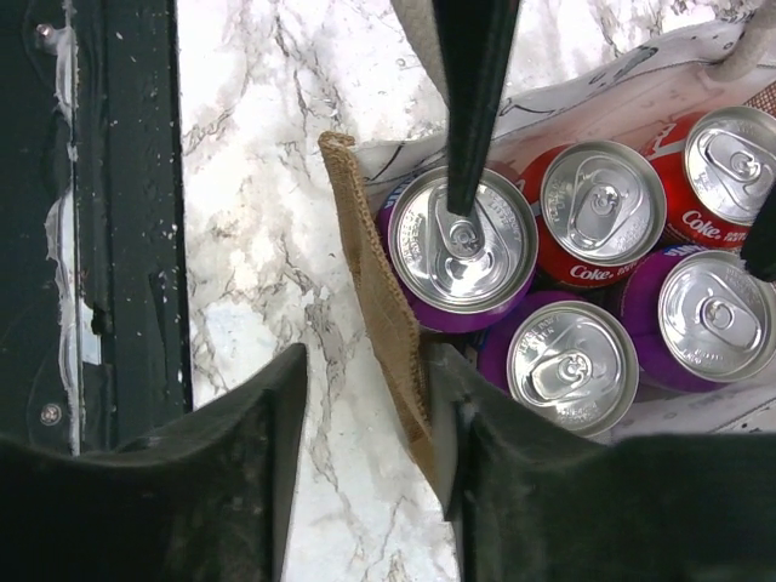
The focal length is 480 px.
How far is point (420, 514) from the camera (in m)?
0.286
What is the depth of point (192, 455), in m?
0.067
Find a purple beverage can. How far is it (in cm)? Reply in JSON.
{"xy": [464, 269], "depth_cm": 16.8}
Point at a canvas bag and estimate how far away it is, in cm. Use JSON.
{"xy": [669, 78], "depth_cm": 21.1}
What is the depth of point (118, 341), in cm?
28.7
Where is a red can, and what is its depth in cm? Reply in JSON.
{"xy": [594, 194], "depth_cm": 19.6}
